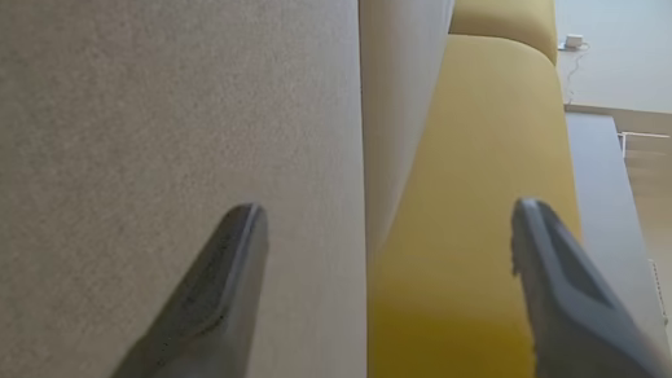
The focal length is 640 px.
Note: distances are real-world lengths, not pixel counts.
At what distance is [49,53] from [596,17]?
2696 millimetres

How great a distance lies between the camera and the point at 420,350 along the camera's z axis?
0.911 m

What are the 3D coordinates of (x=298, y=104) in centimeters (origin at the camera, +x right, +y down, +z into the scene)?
(-1.8, -4.0, 30.2)

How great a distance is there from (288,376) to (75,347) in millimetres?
205

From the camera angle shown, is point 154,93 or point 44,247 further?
point 154,93

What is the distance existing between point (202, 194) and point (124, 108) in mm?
59

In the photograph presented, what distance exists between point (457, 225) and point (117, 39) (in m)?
0.880

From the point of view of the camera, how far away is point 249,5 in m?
0.233

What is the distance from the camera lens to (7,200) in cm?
14.1

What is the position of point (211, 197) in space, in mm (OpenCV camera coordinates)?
(-44, 3, 230)

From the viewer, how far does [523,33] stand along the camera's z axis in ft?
5.310

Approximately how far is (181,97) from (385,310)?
745mm

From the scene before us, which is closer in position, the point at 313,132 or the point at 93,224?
the point at 93,224

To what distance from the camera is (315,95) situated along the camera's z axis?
0.325 m

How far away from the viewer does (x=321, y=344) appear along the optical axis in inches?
17.04

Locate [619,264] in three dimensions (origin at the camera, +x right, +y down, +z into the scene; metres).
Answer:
(0.616, 0.167, 1.372)

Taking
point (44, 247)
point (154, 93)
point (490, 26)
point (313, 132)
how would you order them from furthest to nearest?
1. point (490, 26)
2. point (313, 132)
3. point (154, 93)
4. point (44, 247)

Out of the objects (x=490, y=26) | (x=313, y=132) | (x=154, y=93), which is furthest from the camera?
(x=490, y=26)

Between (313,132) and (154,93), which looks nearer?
(154,93)

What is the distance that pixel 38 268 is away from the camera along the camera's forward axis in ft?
0.505

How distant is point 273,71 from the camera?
26.6cm

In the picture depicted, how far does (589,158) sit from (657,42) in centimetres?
93.0

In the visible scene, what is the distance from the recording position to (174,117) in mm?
196
